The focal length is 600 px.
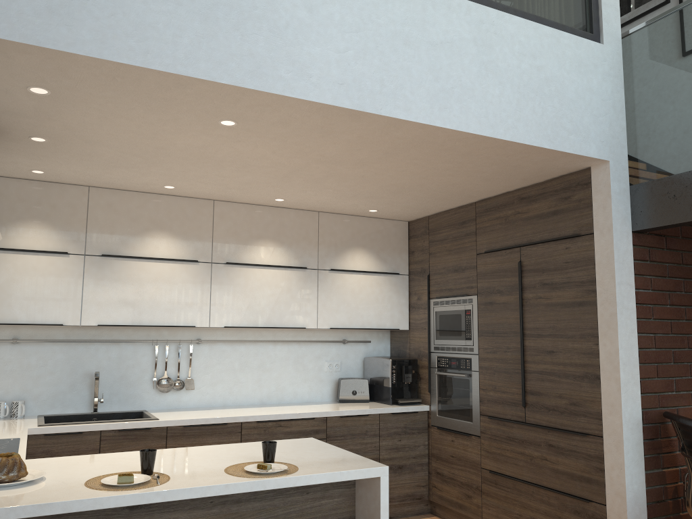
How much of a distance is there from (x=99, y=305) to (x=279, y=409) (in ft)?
4.90

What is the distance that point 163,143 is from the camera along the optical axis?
3165 mm

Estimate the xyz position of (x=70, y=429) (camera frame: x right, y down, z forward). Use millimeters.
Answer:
(-1663, 1026, 3619)

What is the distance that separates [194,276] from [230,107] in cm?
196

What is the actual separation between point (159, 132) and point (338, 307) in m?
2.29

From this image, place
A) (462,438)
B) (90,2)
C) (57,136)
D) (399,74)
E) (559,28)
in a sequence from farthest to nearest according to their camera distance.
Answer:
(462,438)
(559,28)
(57,136)
(399,74)
(90,2)

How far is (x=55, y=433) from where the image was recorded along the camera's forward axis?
3.59 metres

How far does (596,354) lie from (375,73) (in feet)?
6.60

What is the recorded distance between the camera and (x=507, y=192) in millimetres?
4156

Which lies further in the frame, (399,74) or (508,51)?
(508,51)

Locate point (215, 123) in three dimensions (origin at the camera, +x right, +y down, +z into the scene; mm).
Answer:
(-620, -649, 2856)

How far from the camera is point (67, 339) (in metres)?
4.21

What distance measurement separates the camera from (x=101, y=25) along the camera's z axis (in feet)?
7.24

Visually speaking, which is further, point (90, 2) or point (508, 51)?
point (508, 51)

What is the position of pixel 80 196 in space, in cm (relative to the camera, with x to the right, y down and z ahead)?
(-180, -42, 405)

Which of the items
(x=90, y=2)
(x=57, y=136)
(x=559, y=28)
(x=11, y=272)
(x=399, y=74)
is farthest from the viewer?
(x=11, y=272)

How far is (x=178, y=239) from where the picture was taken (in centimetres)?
432

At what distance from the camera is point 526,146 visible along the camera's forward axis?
3178mm

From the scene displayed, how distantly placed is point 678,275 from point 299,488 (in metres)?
2.57

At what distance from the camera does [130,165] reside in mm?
3589

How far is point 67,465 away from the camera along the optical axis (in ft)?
8.25

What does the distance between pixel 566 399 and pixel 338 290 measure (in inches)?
77.8

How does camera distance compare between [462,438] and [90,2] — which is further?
[462,438]
